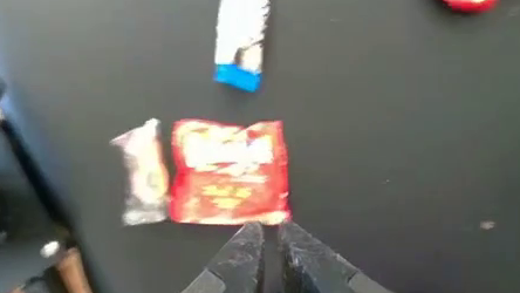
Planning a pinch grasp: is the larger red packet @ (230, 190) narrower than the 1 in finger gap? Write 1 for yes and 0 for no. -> 0
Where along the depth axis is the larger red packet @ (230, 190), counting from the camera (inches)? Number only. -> 10.7
